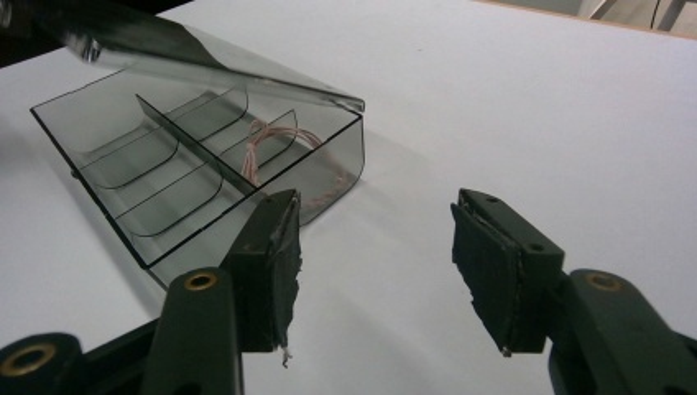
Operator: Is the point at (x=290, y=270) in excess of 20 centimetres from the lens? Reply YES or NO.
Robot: NO
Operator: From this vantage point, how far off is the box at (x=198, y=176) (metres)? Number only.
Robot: 0.232
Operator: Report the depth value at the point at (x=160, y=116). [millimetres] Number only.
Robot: 246
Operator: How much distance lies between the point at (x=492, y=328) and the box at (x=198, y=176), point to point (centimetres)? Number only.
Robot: 20.4
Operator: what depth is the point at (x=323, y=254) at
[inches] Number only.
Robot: 7.2
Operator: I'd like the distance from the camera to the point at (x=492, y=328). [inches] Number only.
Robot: 3.1
